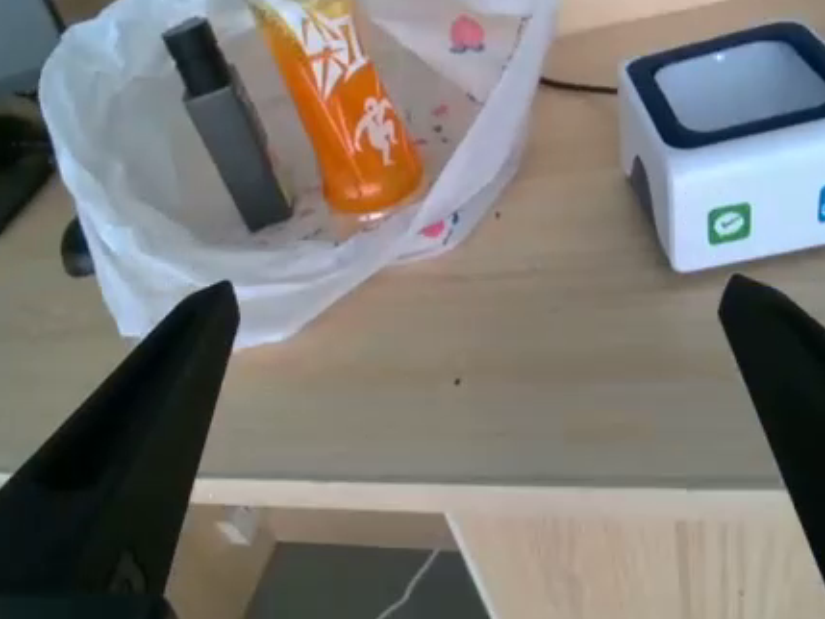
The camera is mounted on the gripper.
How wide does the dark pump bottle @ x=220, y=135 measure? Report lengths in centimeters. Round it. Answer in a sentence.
A grasp on the dark pump bottle @ x=220, y=135 requires a jaw opening of about 4 centimeters.
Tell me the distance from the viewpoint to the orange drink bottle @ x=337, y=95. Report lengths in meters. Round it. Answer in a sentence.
The orange drink bottle @ x=337, y=95 appears at a camera distance of 0.35 meters.
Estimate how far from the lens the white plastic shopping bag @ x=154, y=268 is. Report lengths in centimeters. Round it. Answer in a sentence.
The camera sees the white plastic shopping bag @ x=154, y=268 at a depth of 36 centimeters.
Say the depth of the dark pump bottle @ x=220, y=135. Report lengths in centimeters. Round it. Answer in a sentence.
The camera is separated from the dark pump bottle @ x=220, y=135 by 42 centimeters.
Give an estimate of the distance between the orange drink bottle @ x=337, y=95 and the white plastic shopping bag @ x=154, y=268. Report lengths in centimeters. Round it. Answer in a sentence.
Between the orange drink bottle @ x=337, y=95 and the white plastic shopping bag @ x=154, y=268, the distance is 14 centimeters.
